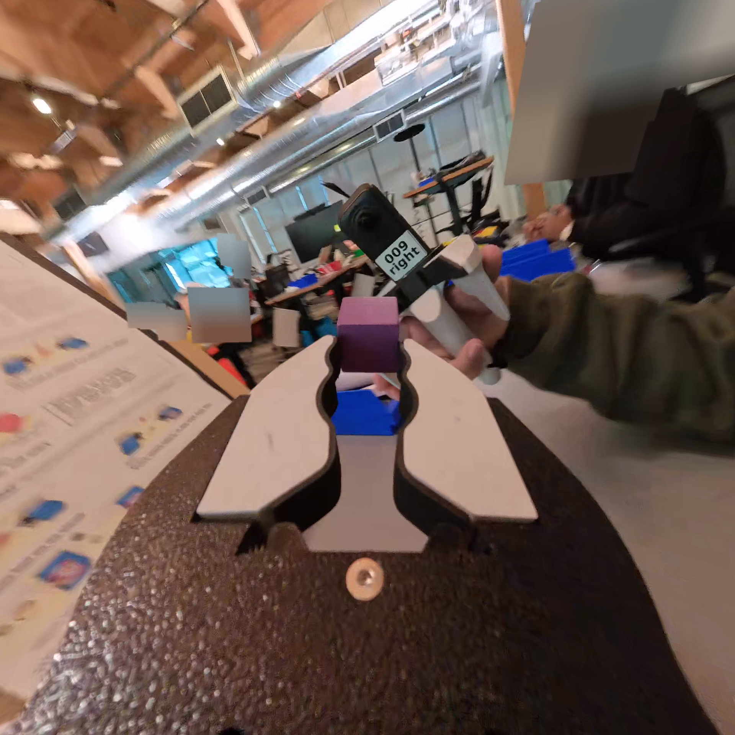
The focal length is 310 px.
The olive sleeve at (616, 350) nearer to the lens than the purple cube at (368, 336)? Write 1 for yes and 0 for no. Answer: 0
Tell me the distance from the camera to the spot at pixel (457, 28). Give it in cm. Number only. Answer: 376.9
How far from the camera would you say the spot at pixel (120, 205) is (cm)? Number only. Answer: 438.4
How far apart, point to point, are the olive sleeve at (616, 350) and the purple cube at (368, 336) (cm)? Number only. Answer: 27.1
Along the viewing direction, how far away is the printed poster at (59, 397) (cm)? Number only. Answer: 30.3
